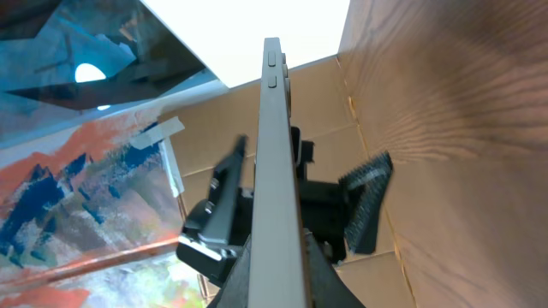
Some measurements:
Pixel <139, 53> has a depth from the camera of 69 centimetres.
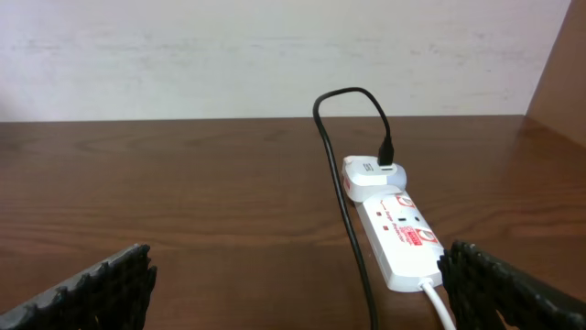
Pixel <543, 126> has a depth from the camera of 58 centimetres.
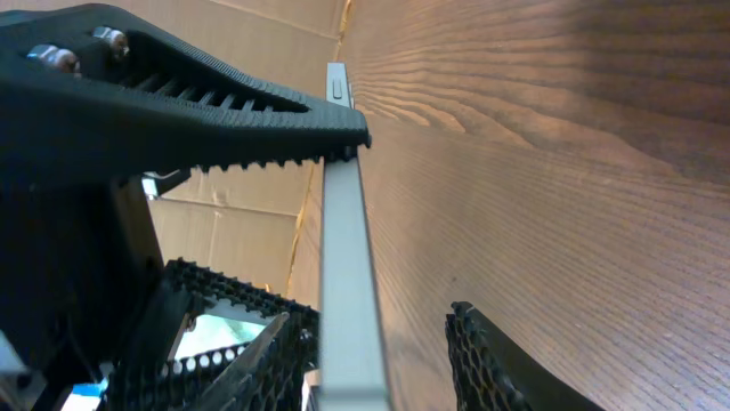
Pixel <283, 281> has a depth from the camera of 89 centimetres.
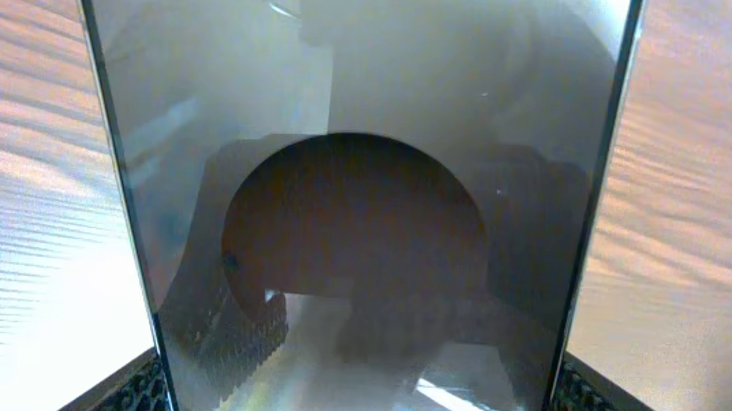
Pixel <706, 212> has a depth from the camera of 37 centimetres.
